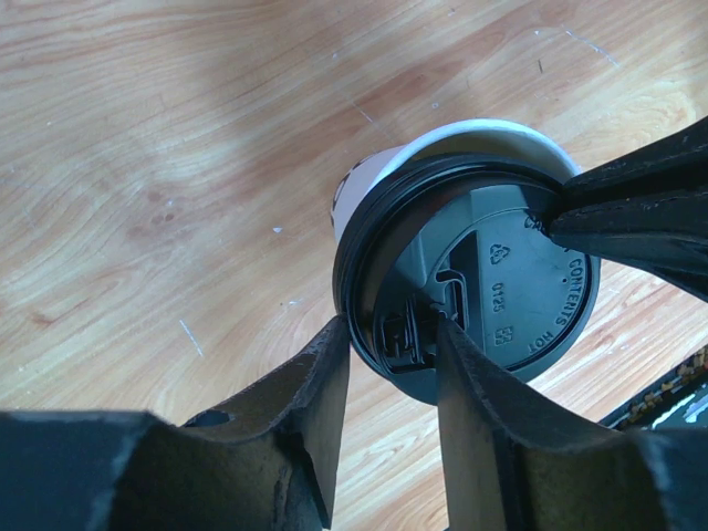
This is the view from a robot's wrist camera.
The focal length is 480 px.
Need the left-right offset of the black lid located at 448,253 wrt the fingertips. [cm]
right: 1.6 centimetres

